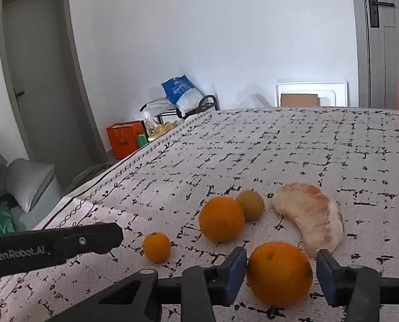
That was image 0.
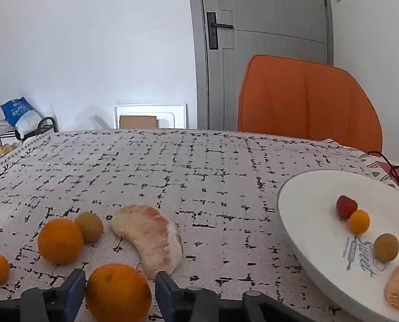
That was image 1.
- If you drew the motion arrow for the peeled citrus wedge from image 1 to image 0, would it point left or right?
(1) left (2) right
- (2) right
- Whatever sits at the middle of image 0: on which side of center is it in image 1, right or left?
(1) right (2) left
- (2) left
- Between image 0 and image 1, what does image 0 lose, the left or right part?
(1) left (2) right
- (2) right
